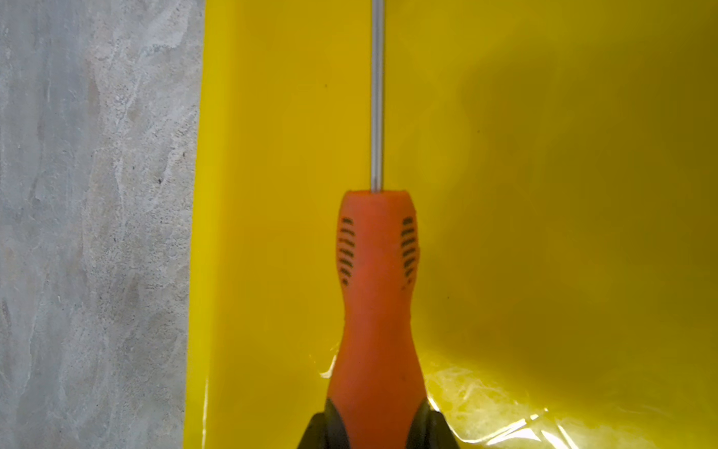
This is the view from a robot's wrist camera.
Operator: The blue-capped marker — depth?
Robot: Not in frame
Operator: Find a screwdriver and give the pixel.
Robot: (378, 276)
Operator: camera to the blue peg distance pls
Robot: No blue peg in view
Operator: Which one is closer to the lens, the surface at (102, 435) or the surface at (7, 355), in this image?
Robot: The surface at (102, 435)
